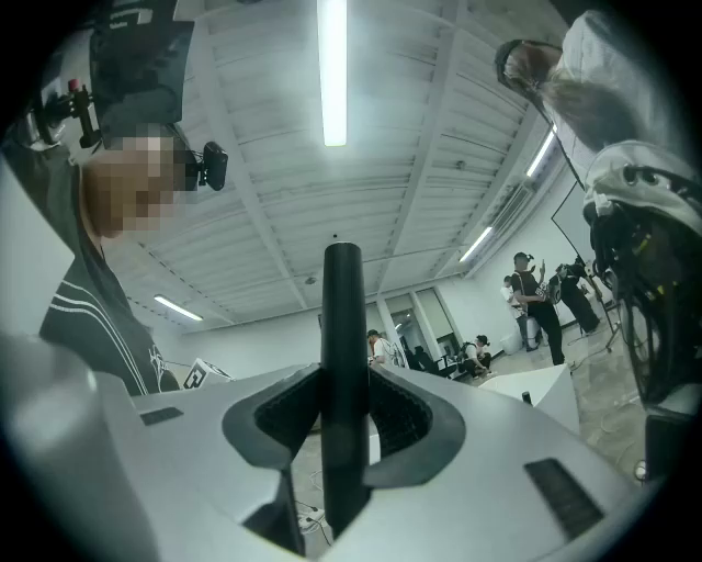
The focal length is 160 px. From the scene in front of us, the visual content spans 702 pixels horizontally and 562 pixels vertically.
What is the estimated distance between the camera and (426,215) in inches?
94.57

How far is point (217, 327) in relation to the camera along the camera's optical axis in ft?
11.344

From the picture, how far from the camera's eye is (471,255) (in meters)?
3.851

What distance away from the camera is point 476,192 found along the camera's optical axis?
2128 millimetres

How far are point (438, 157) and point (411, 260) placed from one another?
86.04 inches

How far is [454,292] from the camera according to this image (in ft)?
13.760

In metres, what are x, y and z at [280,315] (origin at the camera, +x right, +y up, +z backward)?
(-1.658, -0.784, -3.838)

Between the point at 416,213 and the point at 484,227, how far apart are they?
213.2 centimetres

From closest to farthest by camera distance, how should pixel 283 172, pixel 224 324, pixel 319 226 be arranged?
pixel 283 172, pixel 319 226, pixel 224 324

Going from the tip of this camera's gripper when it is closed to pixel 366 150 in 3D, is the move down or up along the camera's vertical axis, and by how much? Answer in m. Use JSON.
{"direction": "up", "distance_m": 1.382}

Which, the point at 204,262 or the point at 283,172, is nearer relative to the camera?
the point at 283,172

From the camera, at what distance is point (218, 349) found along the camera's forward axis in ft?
10.790

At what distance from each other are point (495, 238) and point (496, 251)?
0.493 m

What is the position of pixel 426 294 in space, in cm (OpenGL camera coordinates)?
(215.3, -31.4, -433.4)

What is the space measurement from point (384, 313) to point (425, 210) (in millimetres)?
2561

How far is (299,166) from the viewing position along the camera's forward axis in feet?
4.532

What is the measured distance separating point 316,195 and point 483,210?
2.817 meters

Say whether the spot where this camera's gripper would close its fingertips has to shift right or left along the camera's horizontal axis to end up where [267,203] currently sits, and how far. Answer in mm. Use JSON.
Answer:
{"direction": "left", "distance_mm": 886}

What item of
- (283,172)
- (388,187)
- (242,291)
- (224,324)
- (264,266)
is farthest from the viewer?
(224,324)

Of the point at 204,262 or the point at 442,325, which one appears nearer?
the point at 204,262

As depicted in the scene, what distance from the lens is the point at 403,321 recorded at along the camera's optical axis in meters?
4.060

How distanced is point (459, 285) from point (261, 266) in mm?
4946

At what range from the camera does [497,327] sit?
360.2 centimetres

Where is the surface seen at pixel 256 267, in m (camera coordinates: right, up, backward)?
(-1.456, 0.255, -2.419)

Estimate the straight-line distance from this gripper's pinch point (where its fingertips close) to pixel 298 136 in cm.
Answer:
174.1

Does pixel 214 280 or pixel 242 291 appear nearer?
pixel 214 280

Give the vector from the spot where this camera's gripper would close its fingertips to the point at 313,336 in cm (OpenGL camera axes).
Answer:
(-80.2, -116.8, -356.9)
